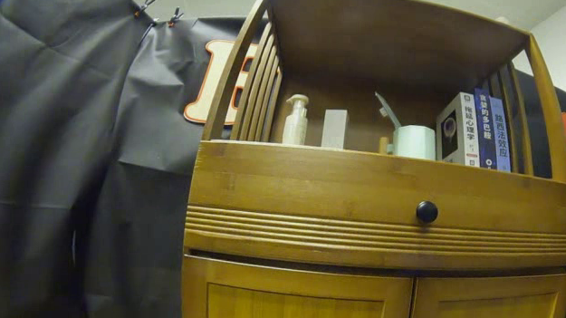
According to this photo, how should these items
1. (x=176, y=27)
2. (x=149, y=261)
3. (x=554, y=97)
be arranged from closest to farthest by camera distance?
1. (x=554, y=97)
2. (x=149, y=261)
3. (x=176, y=27)

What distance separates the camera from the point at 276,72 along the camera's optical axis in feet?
2.541

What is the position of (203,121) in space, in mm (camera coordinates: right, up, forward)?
(-218, 118, 765)

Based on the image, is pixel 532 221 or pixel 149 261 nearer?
pixel 532 221

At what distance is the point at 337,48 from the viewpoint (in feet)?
2.190

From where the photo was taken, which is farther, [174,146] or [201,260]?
[174,146]

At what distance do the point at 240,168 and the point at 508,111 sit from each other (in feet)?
1.808

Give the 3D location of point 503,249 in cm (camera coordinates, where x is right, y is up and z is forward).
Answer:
(25.5, -11.3, 25.1)

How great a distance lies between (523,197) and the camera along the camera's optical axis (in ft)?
0.877

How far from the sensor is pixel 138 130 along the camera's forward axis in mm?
702

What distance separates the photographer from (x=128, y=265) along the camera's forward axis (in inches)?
23.02

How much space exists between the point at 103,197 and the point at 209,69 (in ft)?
1.648

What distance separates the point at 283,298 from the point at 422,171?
0.226m

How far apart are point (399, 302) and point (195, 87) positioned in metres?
0.796

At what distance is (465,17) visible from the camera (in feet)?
1.449

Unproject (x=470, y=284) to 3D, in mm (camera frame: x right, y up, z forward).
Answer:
(213, -159, 252)

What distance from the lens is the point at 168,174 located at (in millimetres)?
691

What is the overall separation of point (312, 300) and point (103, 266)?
0.544 meters

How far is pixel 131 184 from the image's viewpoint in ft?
2.126

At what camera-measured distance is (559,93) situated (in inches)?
26.62

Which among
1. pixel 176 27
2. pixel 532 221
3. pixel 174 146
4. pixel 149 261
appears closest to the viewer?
pixel 532 221

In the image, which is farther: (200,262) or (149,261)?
(149,261)

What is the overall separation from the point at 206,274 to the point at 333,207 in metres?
0.169
